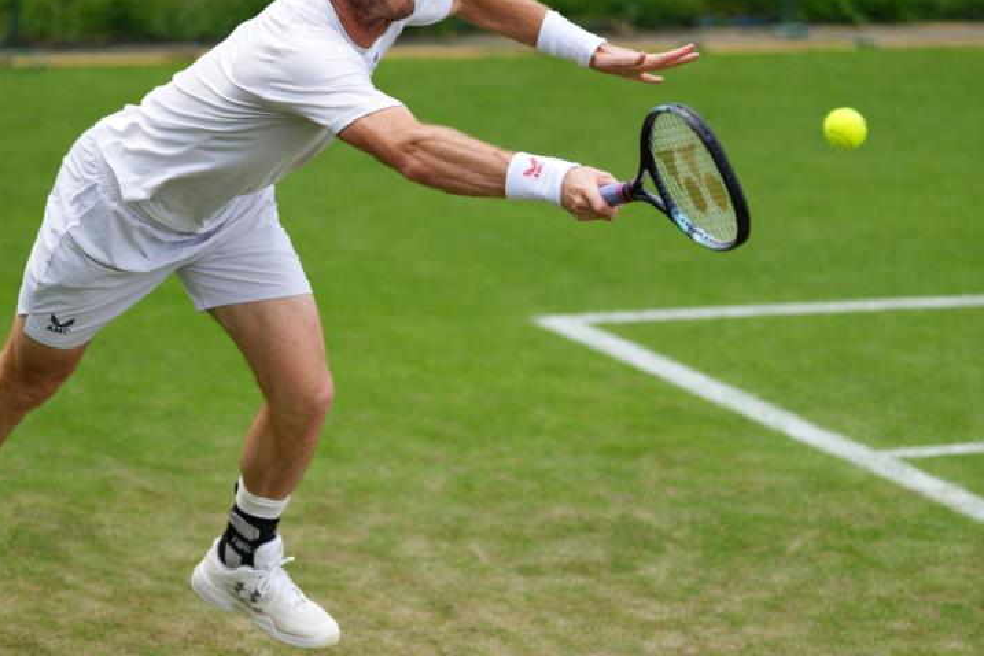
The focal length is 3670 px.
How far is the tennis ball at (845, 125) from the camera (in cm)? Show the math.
Edge pixels: (822, 127), (868, 127)
True span ≈ 15.0 cm
Apparent span = 868 - 822 = 46 px
Distance from the camera = focal length * true span / apparent span = 3670 * 15.0 / 46 = 1196.7 cm
